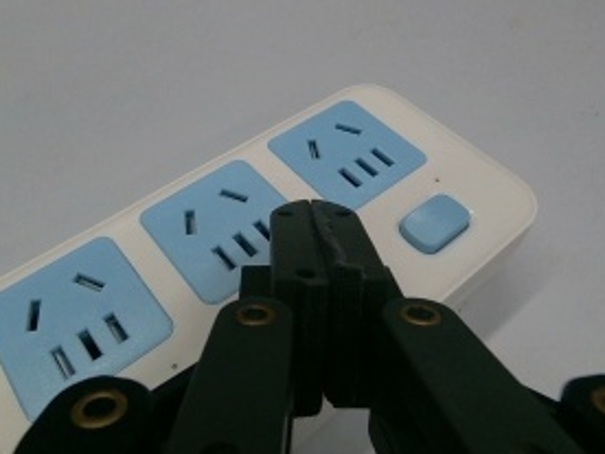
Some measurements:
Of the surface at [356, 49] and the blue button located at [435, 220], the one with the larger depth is the surface at [356, 49].
